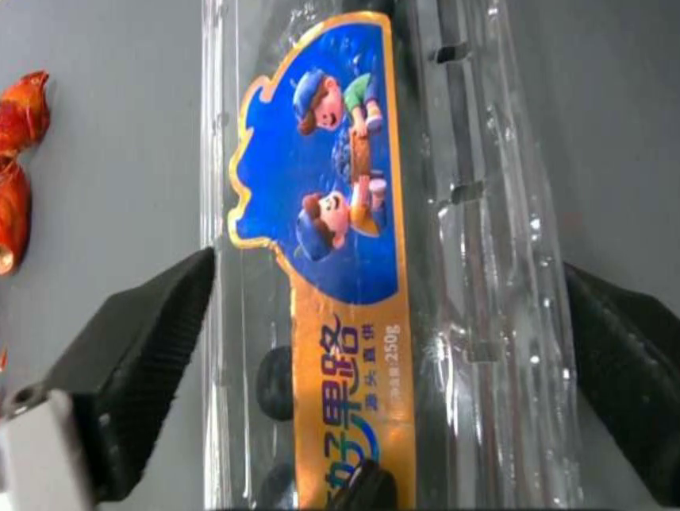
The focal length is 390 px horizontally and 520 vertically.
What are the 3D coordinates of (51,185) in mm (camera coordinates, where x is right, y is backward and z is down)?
(-180, -233, -33)

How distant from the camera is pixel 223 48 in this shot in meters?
0.196

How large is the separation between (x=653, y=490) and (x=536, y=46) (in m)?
0.112

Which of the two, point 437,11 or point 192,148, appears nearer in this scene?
point 437,11

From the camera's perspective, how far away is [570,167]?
0.126m

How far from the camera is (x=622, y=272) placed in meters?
0.115

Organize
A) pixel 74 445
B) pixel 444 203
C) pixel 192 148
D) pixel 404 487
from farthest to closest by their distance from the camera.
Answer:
1. pixel 192 148
2. pixel 444 203
3. pixel 404 487
4. pixel 74 445

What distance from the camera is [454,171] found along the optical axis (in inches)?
5.23

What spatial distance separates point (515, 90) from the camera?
0.137 meters

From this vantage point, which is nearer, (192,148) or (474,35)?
(474,35)

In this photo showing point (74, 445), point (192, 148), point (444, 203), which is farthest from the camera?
point (192, 148)

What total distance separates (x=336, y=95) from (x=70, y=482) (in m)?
0.096

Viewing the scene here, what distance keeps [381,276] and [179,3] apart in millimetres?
201

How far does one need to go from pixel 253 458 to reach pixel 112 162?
15.8cm

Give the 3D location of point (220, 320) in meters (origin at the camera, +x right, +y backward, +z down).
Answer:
(-0.051, -0.162, 0.021)

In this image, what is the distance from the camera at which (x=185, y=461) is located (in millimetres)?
159

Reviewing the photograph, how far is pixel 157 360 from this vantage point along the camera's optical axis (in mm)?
86

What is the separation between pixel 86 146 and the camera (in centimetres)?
23.0

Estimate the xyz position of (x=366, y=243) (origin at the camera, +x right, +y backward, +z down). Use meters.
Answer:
(0.007, -0.109, -0.002)

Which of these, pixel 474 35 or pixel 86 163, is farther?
pixel 86 163

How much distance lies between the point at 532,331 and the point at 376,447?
55mm

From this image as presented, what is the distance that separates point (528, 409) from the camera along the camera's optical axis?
11.3 centimetres

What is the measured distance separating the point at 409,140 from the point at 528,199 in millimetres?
42
